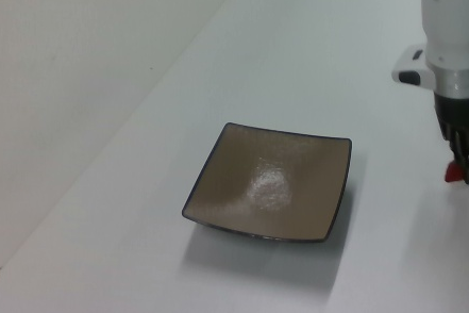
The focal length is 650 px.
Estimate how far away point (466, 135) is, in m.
0.886
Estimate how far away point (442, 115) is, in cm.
87.4
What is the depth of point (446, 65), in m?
0.805
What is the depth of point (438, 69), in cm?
81.8
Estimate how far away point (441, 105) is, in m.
0.866
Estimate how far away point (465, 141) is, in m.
0.896
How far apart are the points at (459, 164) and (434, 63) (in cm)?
22.7
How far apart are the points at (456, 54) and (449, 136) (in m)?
0.188
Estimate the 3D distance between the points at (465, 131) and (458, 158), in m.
0.096
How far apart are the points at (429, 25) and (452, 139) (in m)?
0.227
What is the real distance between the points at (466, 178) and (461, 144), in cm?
7.4
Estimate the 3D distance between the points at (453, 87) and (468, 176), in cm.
18.6
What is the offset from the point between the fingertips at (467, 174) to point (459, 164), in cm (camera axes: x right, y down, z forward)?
-0.9, -1.3, 0.7
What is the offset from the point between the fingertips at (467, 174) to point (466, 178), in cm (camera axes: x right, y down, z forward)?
-0.9, 0.3, -2.4
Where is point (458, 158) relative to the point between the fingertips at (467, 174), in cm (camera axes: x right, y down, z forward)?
-1.3, -2.4, -0.2
